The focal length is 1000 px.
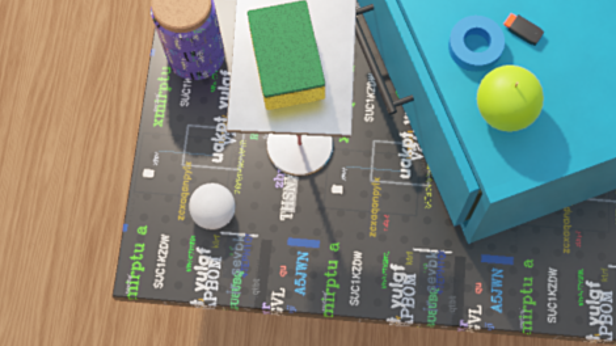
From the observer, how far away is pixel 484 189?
1.099 m

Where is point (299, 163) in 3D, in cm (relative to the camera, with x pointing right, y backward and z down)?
(-1.1, -129.0, -1.3)

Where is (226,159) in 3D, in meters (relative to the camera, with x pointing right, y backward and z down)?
(-0.106, -1.302, -0.018)

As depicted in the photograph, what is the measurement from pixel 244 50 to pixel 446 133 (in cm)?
25.9

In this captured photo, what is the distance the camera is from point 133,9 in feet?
6.748

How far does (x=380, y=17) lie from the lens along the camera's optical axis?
1.248m

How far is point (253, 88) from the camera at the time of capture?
101.7 cm

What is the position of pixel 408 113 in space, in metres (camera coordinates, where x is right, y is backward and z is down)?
(0.129, -1.285, -0.077)

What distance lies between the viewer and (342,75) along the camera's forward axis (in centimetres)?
102.0

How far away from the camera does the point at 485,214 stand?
3.722 ft

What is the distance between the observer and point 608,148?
1.108m

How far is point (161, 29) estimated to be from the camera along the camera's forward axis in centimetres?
121.3

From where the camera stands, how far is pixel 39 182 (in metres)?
1.943
